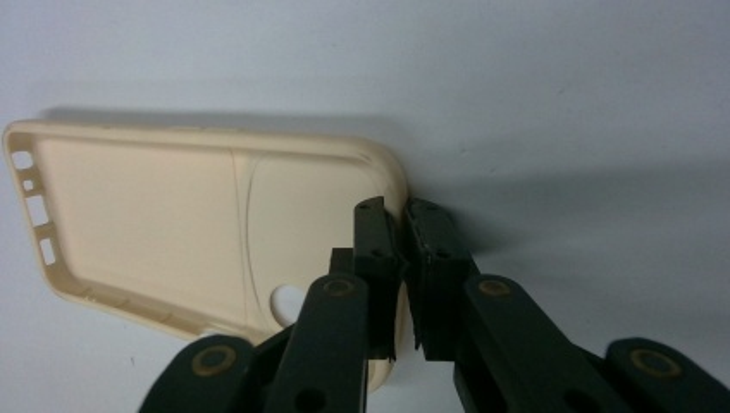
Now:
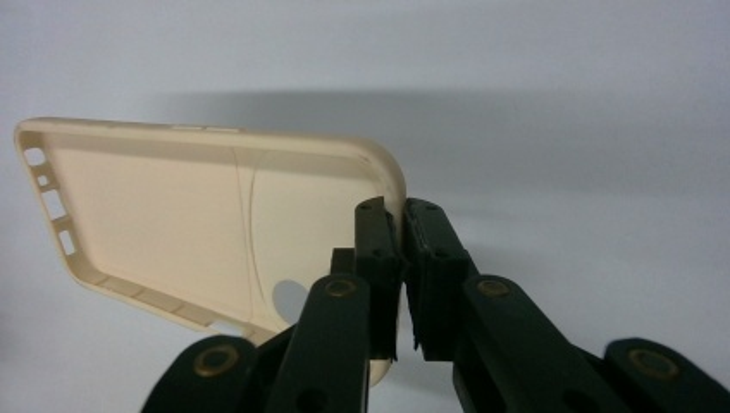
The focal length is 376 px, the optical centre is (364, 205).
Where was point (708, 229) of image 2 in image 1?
[698, 38]
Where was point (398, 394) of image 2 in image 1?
hidden
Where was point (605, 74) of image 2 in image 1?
out of view
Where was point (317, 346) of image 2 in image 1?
on the gripper
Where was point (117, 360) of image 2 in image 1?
[16, 375]
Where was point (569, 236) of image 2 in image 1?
[465, 110]
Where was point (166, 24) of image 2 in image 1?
out of view
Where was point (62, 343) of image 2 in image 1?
out of view
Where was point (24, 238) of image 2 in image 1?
out of view
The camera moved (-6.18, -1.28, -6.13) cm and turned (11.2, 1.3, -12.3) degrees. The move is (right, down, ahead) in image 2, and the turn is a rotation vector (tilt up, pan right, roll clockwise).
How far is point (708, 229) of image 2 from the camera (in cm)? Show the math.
Match in image 1: (698, 38)
Lens distortion: small
With the camera's turn undone = (698, 38) rotated by (-11.2, -1.3, 12.3) degrees = (687, 189)
Shift in y = 189 - 229 = -40 px
Pixels from centre = 189 - 205 = -16 px
Depth = (focal length * move down - pixels from centre * move ahead) / shift = (376 * (-1.28) - (-16) * (-6.13)) / (-40) = (-481.28 - 98.08) / (-40) = -579.36 / (-40) = 14.5 cm
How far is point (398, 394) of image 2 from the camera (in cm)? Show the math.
Match in image 1: hidden, so can't triangulate
Depth by eye: about 18.7 cm
